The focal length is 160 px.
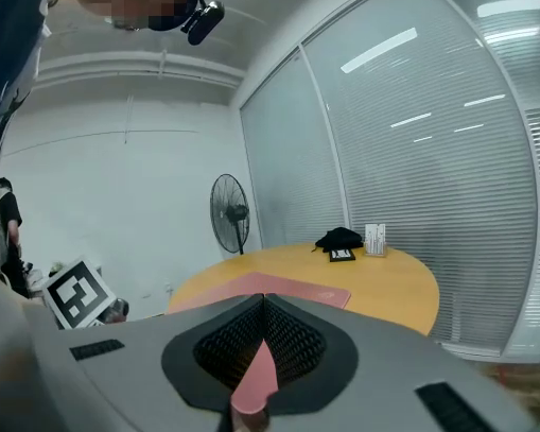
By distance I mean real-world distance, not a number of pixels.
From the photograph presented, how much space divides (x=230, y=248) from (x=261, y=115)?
4.497 ft

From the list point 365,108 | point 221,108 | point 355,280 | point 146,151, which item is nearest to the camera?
point 355,280

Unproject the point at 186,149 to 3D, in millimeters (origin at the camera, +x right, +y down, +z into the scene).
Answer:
(-877, -700, 1496)

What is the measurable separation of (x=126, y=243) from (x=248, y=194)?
51.27 inches

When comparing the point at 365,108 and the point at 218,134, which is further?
the point at 218,134

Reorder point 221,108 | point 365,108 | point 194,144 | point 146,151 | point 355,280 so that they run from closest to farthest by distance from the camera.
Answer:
point 355,280
point 365,108
point 146,151
point 194,144
point 221,108

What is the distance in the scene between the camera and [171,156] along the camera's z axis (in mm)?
1410

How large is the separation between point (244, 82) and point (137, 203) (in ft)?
5.739

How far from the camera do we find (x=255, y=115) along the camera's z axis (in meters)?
1.525

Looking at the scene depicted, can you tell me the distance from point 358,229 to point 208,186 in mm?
1419

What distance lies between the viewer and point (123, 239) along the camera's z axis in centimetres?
111.7

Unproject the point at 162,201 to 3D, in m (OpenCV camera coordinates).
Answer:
(-1.005, -0.138, 1.339)

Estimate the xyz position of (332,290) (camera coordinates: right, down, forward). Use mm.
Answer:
(183, 217, 429)

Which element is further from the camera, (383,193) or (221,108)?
(221,108)

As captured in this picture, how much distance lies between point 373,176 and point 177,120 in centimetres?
191.3

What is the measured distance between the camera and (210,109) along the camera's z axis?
1675 mm

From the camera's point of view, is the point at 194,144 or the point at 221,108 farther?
the point at 221,108

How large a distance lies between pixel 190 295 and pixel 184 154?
1469 mm

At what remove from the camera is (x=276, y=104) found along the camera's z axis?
4.184 feet

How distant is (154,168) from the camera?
4.312 feet

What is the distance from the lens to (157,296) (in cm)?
121.6

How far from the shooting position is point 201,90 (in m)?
1.624

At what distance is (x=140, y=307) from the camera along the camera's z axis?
111.8 cm
